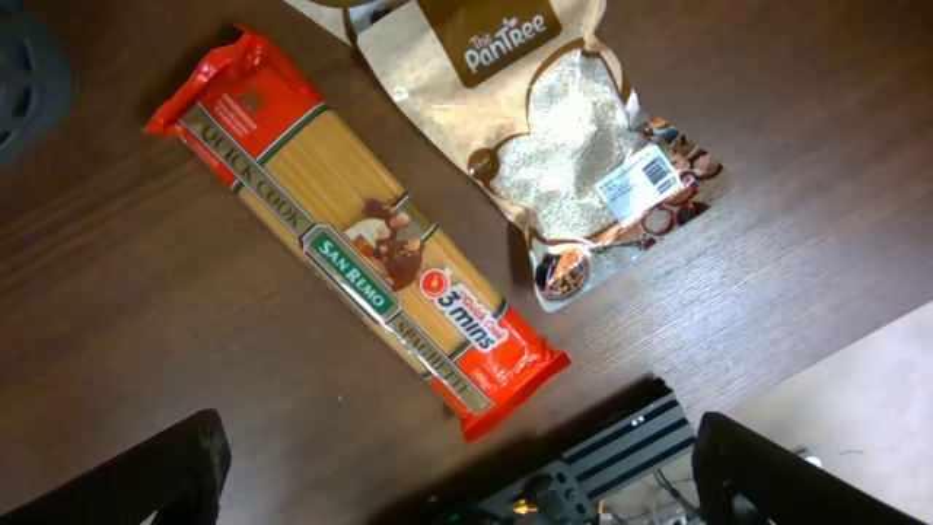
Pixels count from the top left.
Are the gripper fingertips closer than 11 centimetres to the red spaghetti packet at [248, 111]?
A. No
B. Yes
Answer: A
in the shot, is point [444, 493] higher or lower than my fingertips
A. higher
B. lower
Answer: B
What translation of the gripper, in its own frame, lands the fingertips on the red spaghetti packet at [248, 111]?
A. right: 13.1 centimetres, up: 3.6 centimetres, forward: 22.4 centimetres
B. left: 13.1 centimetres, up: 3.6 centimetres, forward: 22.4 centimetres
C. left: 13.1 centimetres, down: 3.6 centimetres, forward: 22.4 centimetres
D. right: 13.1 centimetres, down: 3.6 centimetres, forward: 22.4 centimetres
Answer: B
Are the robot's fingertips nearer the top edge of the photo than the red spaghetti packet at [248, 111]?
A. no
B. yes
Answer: A
